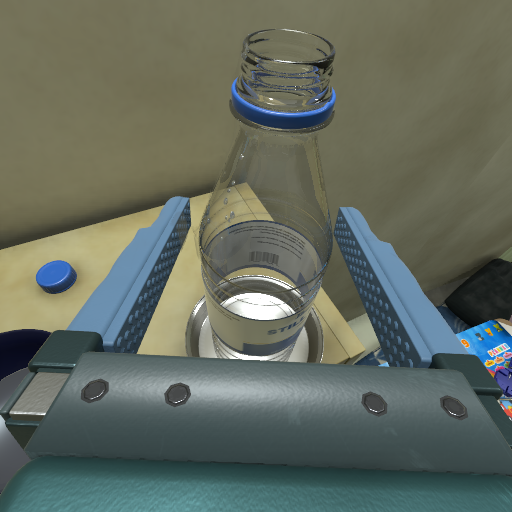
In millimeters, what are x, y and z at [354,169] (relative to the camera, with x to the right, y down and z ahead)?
(167, -147, 508)

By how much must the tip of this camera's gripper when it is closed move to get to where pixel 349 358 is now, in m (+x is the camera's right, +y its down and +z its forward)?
(0.078, 0.112, 0.096)

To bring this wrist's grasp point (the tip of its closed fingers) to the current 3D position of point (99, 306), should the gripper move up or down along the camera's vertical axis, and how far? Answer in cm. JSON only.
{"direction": "down", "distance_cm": 3.7}

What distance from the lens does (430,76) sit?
0.426 metres

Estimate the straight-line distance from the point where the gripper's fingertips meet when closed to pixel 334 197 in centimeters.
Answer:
40.9

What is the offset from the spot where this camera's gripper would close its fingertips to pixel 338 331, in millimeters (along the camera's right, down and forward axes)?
(71, 92, 108)

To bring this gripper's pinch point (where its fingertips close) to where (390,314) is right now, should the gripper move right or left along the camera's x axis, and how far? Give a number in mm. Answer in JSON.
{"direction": "right", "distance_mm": 40}

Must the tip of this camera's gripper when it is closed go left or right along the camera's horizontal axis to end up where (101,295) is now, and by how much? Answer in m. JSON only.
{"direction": "left", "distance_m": 0.051}

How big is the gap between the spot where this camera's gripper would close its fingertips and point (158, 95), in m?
0.200

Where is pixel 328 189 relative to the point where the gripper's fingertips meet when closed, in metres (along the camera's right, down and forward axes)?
(0.121, -0.092, 0.350)

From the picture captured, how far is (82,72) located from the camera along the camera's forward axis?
24.5 cm

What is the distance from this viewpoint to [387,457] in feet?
0.160

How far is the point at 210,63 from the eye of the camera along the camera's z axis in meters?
0.283

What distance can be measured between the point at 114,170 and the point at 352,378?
33.0 cm

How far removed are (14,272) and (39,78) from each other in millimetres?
179

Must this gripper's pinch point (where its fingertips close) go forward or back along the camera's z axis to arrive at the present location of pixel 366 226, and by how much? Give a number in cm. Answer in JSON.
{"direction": "back", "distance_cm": 2.2}

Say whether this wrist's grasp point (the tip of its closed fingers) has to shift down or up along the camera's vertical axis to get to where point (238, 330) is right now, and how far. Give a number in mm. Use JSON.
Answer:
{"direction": "down", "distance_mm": 61}

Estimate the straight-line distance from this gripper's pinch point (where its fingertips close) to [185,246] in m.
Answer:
0.179

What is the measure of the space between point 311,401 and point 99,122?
0.310 m

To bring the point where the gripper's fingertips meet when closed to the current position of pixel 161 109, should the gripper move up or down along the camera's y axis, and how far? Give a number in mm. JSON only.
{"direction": "up", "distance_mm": 122}
